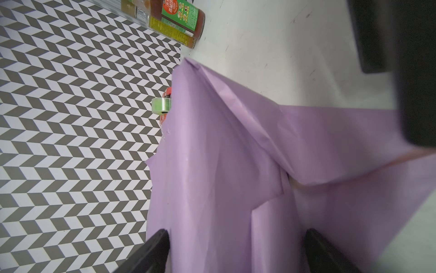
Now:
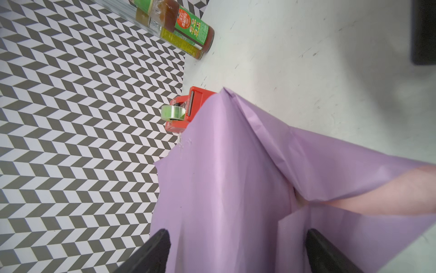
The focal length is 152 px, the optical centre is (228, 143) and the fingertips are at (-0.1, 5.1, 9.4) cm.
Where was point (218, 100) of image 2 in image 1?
[179, 73]
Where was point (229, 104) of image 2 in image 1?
[192, 77]
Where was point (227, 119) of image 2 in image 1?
[190, 94]
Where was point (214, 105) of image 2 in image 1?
[176, 80]
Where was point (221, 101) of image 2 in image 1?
[183, 74]
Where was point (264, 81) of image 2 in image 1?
[254, 59]
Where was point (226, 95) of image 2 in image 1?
[188, 66]
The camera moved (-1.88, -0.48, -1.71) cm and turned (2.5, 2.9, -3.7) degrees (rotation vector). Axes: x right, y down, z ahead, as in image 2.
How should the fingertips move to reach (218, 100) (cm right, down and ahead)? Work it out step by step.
Match in image 1: (179, 73)
Lens distortion: small
Corrected for the turn = (179, 73) rotated by (-2.5, -2.9, 3.7) degrees = (176, 77)
Disparity in x = 176 − 218 = -42 px
Pixels from centre = 176 − 228 = -52 px
Depth = (focal length × move right − pixels from centre × move ahead) / disparity = (152 × (-1.88) − (-52) × (-1.71)) / (-42) = (-285.76 − 88.92) / (-42) = -374.68 / (-42) = 8.9 cm
Right of the camera = (x − centre x) × depth / focal length = (218 − 228) × 8.9 / 152 = -0.6 cm
Down from the camera = (y − centre y) × depth / focal length = (100 − 143) × 8.9 / 152 = -2.5 cm
From the fingertips = (right, down, depth) − fingertips = (-0.6, -2.5, 8.9) − (-0.1, 5.1, 9.4) = (-0.5, -7.6, -0.5) cm
Would the fingertips close on that exact spot? no
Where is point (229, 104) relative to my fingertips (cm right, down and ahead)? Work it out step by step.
Match in image 1: (192, 77)
Lens distortion: small
Corrected for the turn = (192, 77) rotated by (-2.5, -2.9, 3.7) degrees = (189, 82)
Disparity in x = 189 − 229 = -40 px
Pixels from centre = 189 − 228 = -39 px
Depth = (focal length × move right − pixels from centre × move ahead) / disparity = (152 × (-1.88) − (-39) × (-1.71)) / (-40) = (-285.76 − 66.69) / (-40) = -352.45 / (-40) = 8.8 cm
Right of the camera ≈ 0.0 cm
Down from the camera ≈ -2.1 cm
From the fingertips = (right, down, depth) − fingertips = (0.0, -2.1, 8.8) − (-0.1, 5.1, 9.4) = (0.1, -7.2, -0.6) cm
Would the fingertips close on that exact spot? no
